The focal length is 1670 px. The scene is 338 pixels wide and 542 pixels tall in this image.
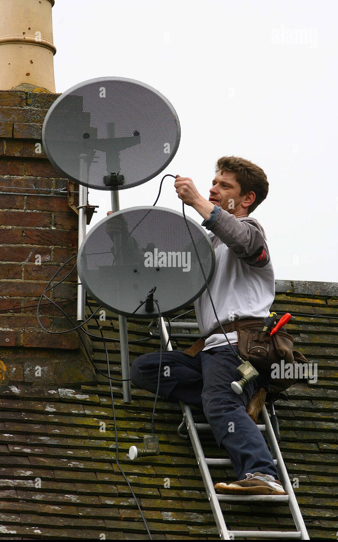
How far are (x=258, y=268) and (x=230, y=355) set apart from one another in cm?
68

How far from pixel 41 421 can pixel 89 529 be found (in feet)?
5.13

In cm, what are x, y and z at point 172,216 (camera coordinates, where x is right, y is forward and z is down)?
(2, 932, -30)

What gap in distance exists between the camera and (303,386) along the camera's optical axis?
10997mm

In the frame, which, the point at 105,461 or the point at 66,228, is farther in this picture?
the point at 66,228

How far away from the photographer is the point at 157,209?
931 cm

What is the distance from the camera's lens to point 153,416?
29.8 feet

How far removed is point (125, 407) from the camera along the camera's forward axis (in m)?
9.90

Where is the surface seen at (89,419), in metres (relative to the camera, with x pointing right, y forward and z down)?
(-0.45, 9.48, 0.84)

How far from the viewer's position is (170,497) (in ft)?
28.0

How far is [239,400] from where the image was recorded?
9.11 meters

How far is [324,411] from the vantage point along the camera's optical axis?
34.6 ft

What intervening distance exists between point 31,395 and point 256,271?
1497 mm

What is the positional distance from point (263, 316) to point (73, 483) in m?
1.77

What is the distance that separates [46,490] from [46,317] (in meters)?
2.10

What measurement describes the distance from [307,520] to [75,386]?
6.38 ft

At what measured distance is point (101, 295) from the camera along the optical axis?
30.7 feet

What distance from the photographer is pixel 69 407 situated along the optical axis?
9589 mm

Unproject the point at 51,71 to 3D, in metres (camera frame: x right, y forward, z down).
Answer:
(-0.85, 12.14, -1.45)
